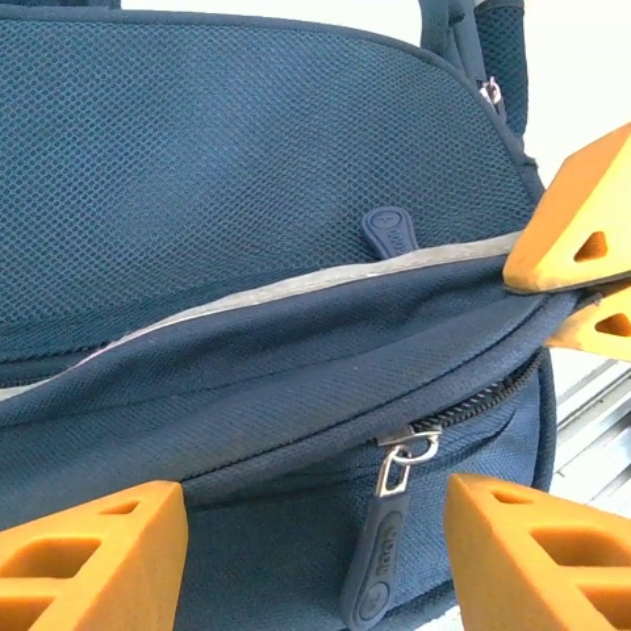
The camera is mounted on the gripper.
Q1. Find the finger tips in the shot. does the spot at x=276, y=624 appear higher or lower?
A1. Lower

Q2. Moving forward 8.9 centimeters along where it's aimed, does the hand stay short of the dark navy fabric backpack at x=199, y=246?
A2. No

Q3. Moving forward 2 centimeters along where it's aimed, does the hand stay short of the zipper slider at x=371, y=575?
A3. No

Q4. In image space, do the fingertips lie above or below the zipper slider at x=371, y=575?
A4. Above

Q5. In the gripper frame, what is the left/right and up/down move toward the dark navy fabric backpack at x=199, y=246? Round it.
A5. Left by 3 centimeters, up by 3 centimeters

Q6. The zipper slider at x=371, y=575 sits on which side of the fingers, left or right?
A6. Right

